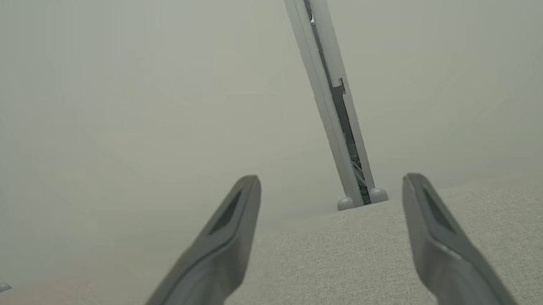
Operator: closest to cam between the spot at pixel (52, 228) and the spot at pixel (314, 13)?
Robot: The spot at pixel (314, 13).
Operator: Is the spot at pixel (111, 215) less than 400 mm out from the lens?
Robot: Nope.
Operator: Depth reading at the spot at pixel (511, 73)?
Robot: 610 mm.
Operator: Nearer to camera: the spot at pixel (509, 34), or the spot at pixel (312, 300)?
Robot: The spot at pixel (312, 300).
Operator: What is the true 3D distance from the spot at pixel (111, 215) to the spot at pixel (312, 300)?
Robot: 682 mm.
